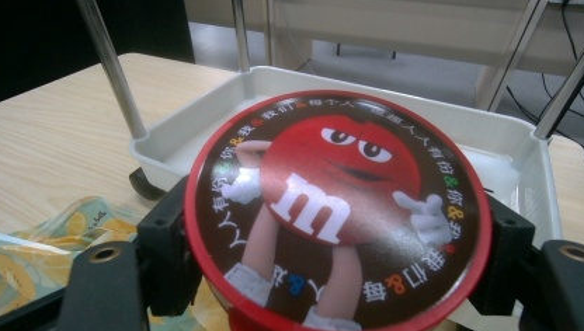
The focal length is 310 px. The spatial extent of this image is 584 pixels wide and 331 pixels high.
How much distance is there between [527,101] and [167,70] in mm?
2027

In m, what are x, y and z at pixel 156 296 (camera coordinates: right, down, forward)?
(-0.032, 0.031, 0.072)

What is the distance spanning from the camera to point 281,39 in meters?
1.749

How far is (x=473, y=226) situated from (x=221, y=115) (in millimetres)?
321

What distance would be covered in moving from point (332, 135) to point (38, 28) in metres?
1.248

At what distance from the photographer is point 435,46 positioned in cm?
130.8

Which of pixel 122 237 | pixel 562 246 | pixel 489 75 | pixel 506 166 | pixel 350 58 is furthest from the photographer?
pixel 350 58

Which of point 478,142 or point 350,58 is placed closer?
point 478,142

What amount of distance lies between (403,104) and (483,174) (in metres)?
0.104

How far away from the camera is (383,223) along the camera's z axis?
68 millimetres

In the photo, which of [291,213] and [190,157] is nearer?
[291,213]

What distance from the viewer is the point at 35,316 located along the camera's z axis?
0.058m

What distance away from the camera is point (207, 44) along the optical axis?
2.584 meters

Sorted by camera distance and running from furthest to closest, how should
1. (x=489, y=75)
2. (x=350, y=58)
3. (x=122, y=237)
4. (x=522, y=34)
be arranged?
(x=350, y=58) → (x=489, y=75) → (x=522, y=34) → (x=122, y=237)

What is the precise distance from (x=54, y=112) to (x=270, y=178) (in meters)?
0.534

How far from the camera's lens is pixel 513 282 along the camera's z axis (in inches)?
2.85

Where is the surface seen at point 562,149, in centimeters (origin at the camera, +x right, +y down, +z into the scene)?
(32.8, -2.0, 36.8)

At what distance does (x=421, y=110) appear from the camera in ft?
1.045

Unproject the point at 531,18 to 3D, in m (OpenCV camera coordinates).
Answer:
(0.904, -0.555, 1.146)

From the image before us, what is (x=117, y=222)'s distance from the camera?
0.260 metres

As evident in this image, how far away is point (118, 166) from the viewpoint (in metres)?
0.357

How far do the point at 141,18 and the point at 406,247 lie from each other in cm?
148.7

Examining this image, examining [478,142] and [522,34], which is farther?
[522,34]
